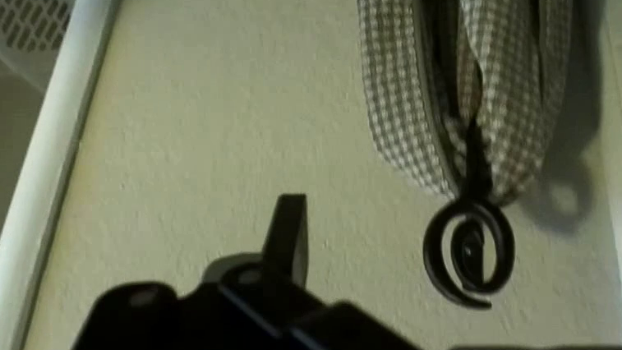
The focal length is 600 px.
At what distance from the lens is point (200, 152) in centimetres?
52.6

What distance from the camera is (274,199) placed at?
0.489 meters

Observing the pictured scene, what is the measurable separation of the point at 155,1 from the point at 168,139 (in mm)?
165

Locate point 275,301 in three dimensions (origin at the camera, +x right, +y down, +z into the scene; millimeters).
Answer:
(-6, 23, 111)

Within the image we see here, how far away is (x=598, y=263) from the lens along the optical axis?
406mm

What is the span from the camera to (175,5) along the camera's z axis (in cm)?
60.4

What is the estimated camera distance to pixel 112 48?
0.601 m

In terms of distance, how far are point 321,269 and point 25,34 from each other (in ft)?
3.752

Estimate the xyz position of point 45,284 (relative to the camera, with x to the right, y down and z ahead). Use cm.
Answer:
(-21.3, 8.8, 51.3)

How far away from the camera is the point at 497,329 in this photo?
40.7cm

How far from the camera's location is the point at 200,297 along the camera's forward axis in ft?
0.400

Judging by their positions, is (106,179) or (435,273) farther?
(106,179)

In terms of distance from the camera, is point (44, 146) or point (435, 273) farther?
point (44, 146)

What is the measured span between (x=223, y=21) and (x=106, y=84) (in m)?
0.125

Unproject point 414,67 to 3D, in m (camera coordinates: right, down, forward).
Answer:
(0.066, -0.068, 0.377)

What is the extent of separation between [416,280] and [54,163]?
13.11 inches

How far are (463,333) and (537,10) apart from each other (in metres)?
0.224

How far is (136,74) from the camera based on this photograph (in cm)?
57.9

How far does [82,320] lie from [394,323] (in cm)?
24.3

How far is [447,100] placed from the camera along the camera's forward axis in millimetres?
385

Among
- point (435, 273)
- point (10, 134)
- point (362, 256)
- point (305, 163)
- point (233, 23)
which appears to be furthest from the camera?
point (10, 134)

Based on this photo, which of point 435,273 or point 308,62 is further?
point 308,62

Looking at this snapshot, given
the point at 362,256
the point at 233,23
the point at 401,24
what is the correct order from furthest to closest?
the point at 233,23
the point at 362,256
the point at 401,24
